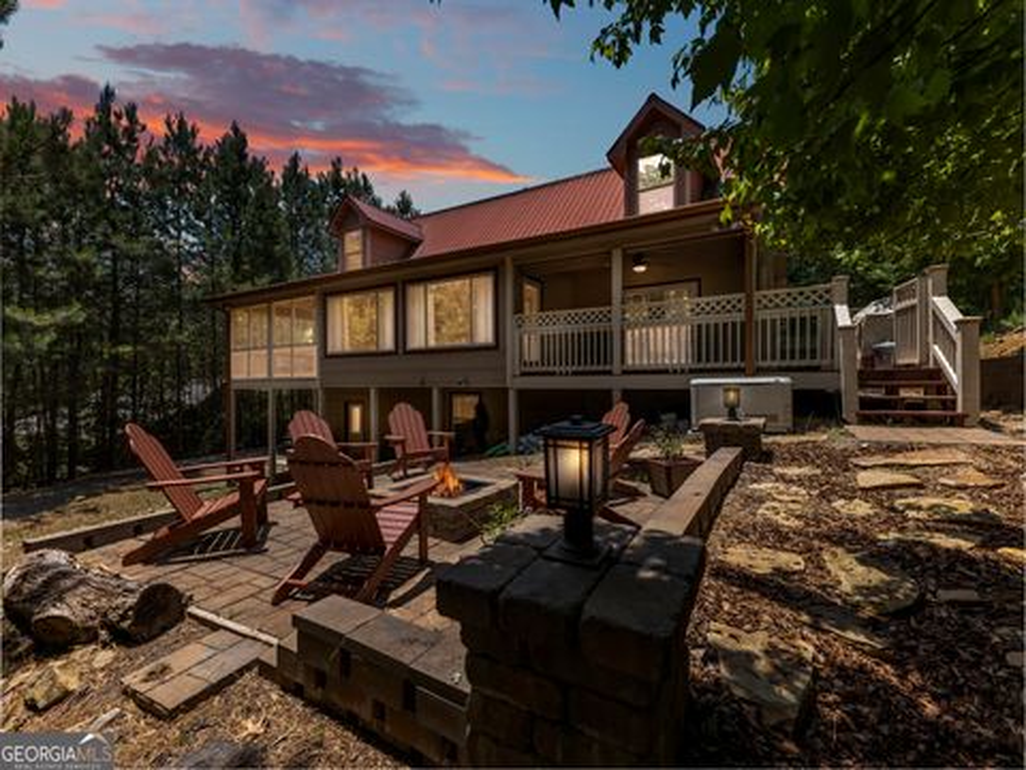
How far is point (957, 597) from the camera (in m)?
2.120
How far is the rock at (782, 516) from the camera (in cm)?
343.2
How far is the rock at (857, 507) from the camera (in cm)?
339.1
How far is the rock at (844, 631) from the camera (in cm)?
199.8
